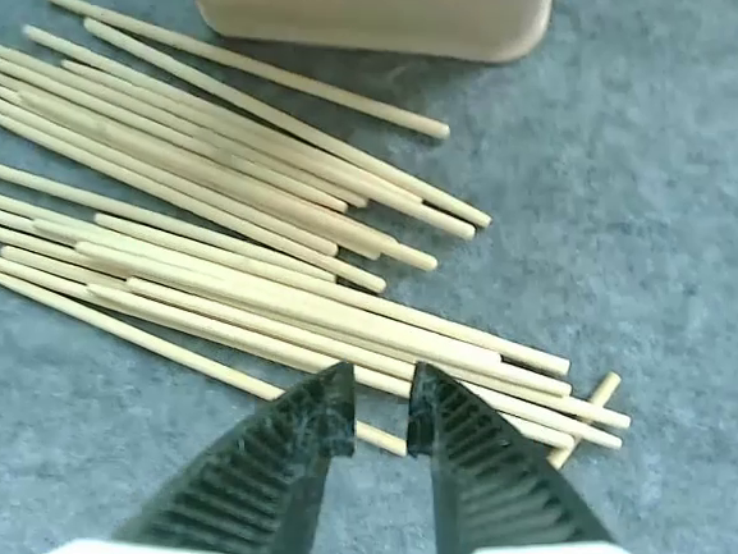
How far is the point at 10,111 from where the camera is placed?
255 millimetres

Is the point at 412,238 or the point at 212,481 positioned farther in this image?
the point at 412,238

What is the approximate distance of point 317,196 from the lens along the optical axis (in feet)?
0.74

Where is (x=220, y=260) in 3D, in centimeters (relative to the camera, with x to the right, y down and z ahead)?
(-5.8, -0.7, 22.7)

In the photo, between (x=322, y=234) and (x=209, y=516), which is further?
(x=322, y=234)

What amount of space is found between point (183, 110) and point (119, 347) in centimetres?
10.0

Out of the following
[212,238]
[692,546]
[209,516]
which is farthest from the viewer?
[212,238]

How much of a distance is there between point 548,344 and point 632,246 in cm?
4.7

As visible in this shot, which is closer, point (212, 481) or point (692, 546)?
point (212, 481)

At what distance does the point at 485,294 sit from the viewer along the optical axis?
0.21 m

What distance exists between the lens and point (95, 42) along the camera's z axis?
257 millimetres

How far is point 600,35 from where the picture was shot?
0.22 metres

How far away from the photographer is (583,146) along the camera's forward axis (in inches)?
8.35

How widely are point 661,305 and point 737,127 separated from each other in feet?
0.23

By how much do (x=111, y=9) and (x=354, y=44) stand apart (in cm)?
11.3

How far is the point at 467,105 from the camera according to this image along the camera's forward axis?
8.76 inches

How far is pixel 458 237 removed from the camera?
21.7 cm

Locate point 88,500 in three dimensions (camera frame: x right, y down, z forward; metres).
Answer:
(-0.110, 0.088, 0.234)

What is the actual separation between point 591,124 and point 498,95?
0.120 feet

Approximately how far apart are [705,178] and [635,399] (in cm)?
8.3

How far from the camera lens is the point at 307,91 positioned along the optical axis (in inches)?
9.17

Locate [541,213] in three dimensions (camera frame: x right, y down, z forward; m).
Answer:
(0.064, -0.024, 0.212)

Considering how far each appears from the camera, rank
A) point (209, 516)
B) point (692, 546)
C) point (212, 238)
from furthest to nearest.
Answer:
point (212, 238), point (692, 546), point (209, 516)
